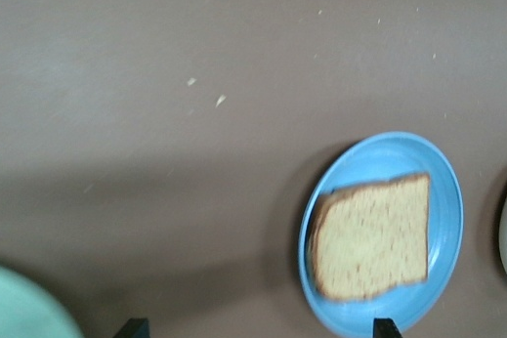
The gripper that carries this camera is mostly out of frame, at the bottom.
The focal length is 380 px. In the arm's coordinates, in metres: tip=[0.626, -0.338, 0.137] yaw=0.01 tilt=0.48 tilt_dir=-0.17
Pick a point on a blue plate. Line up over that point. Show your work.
Blue plate: pixel (446, 209)
Going straight down, the gripper lands at: (185, 235)
Offset right in the picture ≈ 0.272 m
Offset up in the picture ≈ -0.011 m (measured in the arm's xy plane; from this camera angle, the point appears above the landing spot)
Picture right, in the arm's axes = (cos(yaw), sin(yaw)) = (cos(0.01), sin(0.01)) = (1.000, 0.010)
Picture up, in the arm's axes = (-sin(yaw), cos(yaw)) = (-0.010, 1.000)
Move = offset right · picture right + offset up · picture up = 0.272 · (1.000, 0.010) + (-0.011) · (-0.010, 1.000) = (0.272, -0.008) m
New position = tip + move = (0.626, -0.338) + (0.272, -0.008) = (0.898, -0.346) m
Distance to move = √(0.272² + (-0.008)²) = 0.272 m
Lined up to begin with (within 0.02 m)? 0.272 ≥ 0.02, so no
